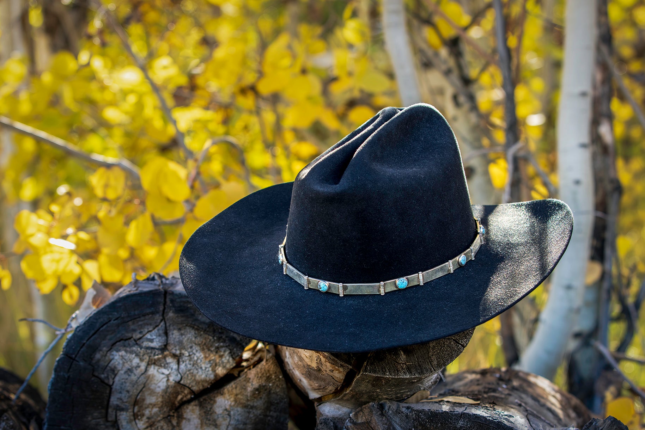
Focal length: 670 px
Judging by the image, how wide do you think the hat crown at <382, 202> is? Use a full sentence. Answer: The width across the hat crown at <382, 202> works out to 18 cm.
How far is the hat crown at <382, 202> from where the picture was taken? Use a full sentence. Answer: In this image, the depth of the hat crown at <382, 202> is roughly 58 cm.
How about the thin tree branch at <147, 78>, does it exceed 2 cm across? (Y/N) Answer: N
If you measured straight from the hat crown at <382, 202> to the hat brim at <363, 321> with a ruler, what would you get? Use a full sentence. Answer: Measured point to point, the hat crown at <382, 202> and the hat brim at <363, 321> are 11 cm apart.
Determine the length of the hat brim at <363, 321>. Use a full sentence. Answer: The estimate for the length of the hat brim at <363, 321> is 34 cm.
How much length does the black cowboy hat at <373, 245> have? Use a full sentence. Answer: From one end to the other, the black cowboy hat at <373, 245> is roughly 36 cm.
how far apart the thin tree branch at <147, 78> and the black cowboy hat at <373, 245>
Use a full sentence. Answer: The direct distance between the thin tree branch at <147, 78> and the black cowboy hat at <373, 245> works out to 58 cm.
